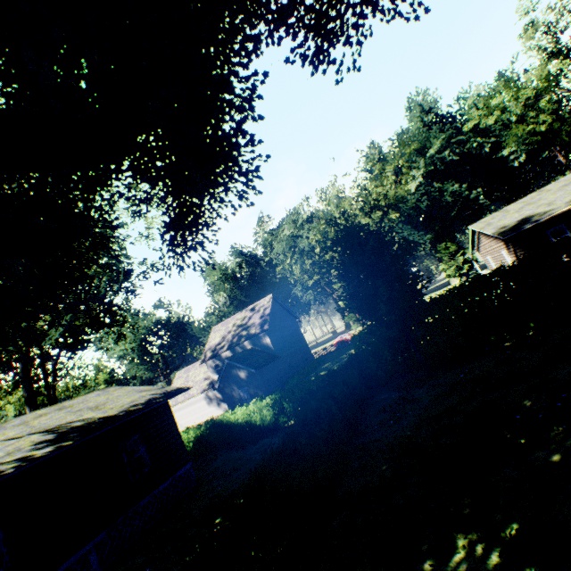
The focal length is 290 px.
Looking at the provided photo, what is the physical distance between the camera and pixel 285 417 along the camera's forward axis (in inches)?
688

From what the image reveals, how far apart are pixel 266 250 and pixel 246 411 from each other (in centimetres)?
6356

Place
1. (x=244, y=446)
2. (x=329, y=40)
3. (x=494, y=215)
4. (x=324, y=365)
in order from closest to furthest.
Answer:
(x=329, y=40) → (x=244, y=446) → (x=494, y=215) → (x=324, y=365)

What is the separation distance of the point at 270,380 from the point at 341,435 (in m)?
21.1

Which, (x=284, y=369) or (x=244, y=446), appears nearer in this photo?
(x=244, y=446)

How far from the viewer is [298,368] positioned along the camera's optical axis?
120ft

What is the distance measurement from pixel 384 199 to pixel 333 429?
34.0 meters

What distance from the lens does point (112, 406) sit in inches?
536

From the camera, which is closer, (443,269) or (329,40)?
(329,40)

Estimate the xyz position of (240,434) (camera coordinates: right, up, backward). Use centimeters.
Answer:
(-298, -981, -1886)

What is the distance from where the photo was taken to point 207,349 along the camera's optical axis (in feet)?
129

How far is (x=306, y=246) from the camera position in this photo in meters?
72.8

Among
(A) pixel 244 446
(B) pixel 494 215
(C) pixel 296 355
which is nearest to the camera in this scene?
(A) pixel 244 446

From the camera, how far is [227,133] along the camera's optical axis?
36.5ft

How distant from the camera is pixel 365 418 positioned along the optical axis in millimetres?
12367

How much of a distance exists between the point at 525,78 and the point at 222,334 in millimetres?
47687

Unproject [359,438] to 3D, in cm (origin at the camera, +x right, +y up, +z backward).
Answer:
(280, -576, -1074)

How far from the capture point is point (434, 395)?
11289mm

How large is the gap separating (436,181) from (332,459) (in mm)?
63075

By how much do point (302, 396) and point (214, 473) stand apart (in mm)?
6005

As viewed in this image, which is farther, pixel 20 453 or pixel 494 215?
pixel 494 215

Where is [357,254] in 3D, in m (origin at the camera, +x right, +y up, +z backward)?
(3.53, 1.51, -14.04)

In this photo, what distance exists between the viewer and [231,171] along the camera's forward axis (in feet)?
38.3
